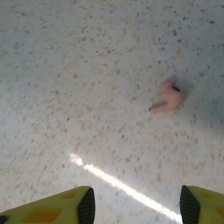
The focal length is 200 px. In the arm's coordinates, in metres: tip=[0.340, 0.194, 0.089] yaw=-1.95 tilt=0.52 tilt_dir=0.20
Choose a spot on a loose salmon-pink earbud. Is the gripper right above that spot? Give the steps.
Loose salmon-pink earbud: pixel (169, 97)
Spot straight below the gripper: (163, 160)
Error right in the image ≈ 0.007 m
Error up in the image ≈ 0.051 m
Image right, in the arm's axes = (cos(yaw), sin(yaw)) = (cos(-1.95), sin(-1.95)) = (-0.370, -0.929)
Image up, in the arm's axes = (-sin(yaw), cos(yaw)) = (0.929, -0.370)
Move = error right × image right + error up × image up = 0.007 × (-0.370, -0.929) + 0.051 × (0.929, -0.370) = (0.045, -0.025) m
Goal = tip + move = (0.340, 0.194) + (0.045, -0.025) = (0.385, 0.169) m
Distance to move = √(0.045² + (-0.025)²) = 0.051 m
Lined up (within 0.02 m)? 0.051 ≥ 0.02, so no
